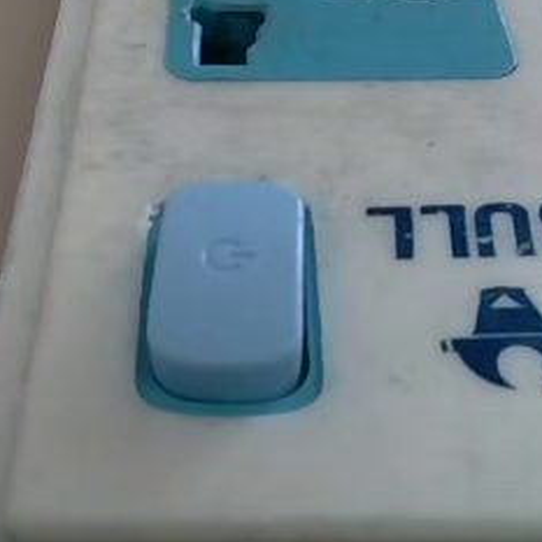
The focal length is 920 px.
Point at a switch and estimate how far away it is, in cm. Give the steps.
Location: (226, 294)
Edges: (150, 293), (305, 293)
Size in pixels = 305 - 150 = 155 px
True size ≈ 1.1 cm
Depth = focal length * true size / size in pixels = 920 * 1.1 / 155 = 6.5 cm
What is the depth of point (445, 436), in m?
0.062
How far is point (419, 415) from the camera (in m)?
0.063
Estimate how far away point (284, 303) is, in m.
0.065
